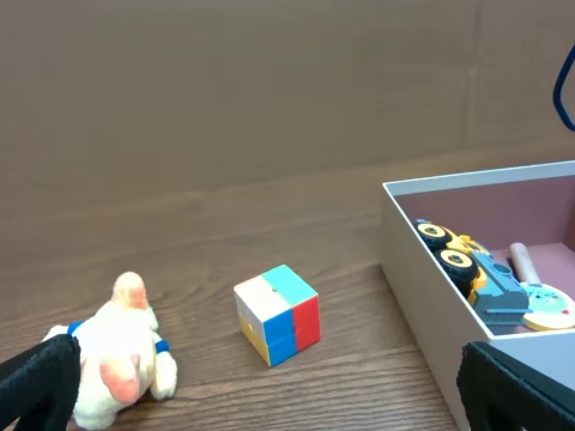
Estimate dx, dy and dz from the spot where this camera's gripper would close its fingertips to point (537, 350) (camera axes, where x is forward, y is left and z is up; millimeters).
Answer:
(101, -129, -33)

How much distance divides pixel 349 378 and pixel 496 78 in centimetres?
53.5

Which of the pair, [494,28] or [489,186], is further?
[494,28]

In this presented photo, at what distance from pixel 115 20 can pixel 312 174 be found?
339 millimetres

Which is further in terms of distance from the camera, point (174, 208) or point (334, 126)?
point (334, 126)

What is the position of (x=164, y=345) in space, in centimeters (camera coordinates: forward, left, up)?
(29.6, 9.5, -10.0)

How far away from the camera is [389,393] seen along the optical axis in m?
0.270

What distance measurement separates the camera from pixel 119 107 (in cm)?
52.8

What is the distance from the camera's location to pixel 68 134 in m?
0.534

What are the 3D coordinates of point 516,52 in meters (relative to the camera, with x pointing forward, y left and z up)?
(0.590, -0.342, 0.244)

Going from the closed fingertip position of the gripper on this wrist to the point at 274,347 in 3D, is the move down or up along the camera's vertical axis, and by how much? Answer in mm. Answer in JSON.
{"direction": "down", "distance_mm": 65}

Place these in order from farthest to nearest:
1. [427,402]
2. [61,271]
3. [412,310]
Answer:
[61,271] → [412,310] → [427,402]

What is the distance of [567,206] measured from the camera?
1.253 feet

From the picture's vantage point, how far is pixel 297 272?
397mm

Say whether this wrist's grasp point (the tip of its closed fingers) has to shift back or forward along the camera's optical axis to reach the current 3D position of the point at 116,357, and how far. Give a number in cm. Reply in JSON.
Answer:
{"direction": "forward", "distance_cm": 13.3}

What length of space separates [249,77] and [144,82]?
0.144 metres

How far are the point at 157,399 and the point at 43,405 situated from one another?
0.734 feet

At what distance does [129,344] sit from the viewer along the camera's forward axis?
24.6 cm

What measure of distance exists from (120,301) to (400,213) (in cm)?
23.1

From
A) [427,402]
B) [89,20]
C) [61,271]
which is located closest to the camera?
[427,402]

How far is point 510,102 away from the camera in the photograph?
62.5 cm

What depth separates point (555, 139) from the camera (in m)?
0.650

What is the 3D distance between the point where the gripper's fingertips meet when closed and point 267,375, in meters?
0.214

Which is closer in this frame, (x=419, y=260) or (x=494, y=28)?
(x=419, y=260)

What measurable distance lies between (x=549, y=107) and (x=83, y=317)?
72.9 centimetres

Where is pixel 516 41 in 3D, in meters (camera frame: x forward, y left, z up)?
(0.582, -0.337, 0.257)

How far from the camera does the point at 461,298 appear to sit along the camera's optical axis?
0.219 m
